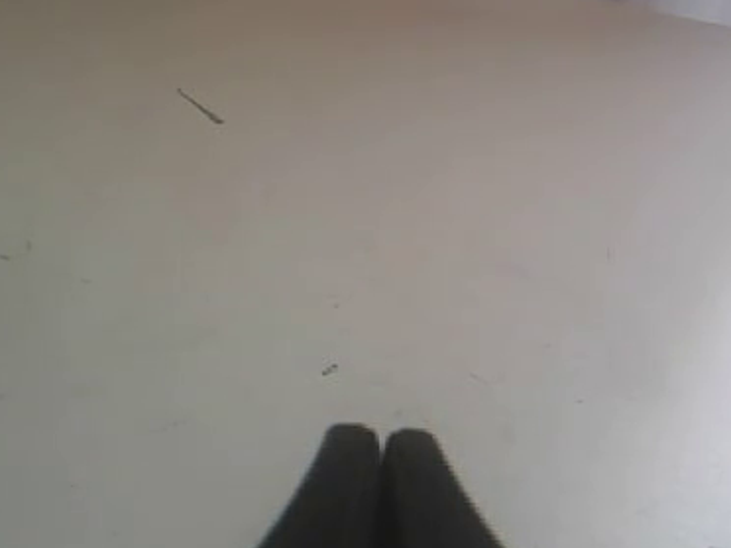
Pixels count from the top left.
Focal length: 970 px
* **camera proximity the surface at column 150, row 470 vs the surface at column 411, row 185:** surface at column 150, row 470
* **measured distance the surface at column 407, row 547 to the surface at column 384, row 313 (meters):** 0.29
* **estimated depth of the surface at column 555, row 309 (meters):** 0.40
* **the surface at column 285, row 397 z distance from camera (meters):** 0.33
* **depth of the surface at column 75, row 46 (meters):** 0.50
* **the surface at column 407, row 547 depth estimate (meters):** 0.09
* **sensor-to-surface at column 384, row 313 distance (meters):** 0.38
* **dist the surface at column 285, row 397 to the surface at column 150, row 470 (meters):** 0.05
